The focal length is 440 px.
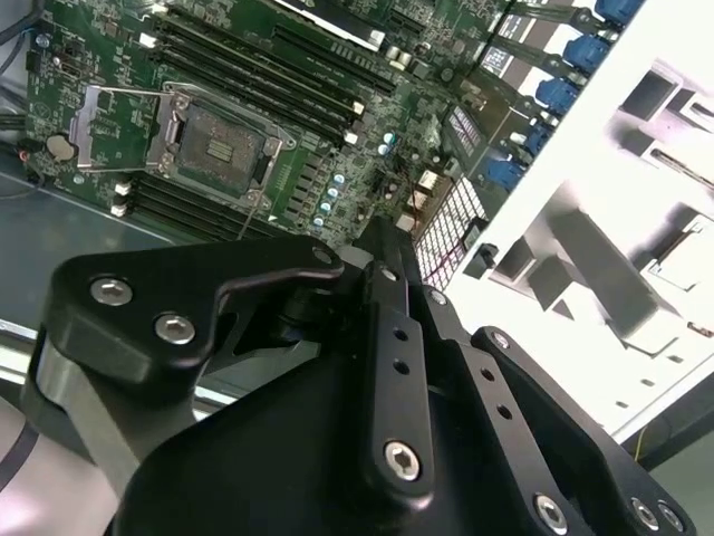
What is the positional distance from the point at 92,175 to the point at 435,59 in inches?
11.14

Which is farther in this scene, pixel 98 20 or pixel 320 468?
pixel 98 20

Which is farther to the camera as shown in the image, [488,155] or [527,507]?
[488,155]

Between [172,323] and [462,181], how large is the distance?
0.850 ft

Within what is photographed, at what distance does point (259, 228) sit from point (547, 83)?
248 millimetres

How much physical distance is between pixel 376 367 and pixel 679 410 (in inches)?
81.86

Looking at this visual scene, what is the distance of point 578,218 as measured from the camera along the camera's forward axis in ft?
1.203

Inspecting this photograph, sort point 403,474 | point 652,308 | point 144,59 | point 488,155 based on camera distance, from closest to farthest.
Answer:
point 403,474 → point 488,155 → point 652,308 → point 144,59

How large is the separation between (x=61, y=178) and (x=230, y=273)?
352mm

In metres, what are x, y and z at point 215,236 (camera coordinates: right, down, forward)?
(-0.120, -0.026, 0.381)

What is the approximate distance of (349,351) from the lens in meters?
0.097

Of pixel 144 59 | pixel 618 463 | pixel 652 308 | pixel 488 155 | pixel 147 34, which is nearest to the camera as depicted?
pixel 618 463

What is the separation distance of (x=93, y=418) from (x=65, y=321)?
1.5 centimetres

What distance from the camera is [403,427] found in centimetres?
6.8

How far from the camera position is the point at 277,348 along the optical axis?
0.109m

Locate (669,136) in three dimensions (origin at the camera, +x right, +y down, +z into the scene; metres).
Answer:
(0.242, -0.099, 0.335)

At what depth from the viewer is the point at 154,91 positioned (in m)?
0.296

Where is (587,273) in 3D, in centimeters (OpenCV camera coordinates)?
(17.4, 0.5, 32.9)

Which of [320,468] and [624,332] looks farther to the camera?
[624,332]

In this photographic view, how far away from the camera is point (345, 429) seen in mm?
73

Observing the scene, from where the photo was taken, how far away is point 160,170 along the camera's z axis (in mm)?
346

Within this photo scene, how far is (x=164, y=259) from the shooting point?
0.274ft

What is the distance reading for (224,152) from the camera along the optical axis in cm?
34.0
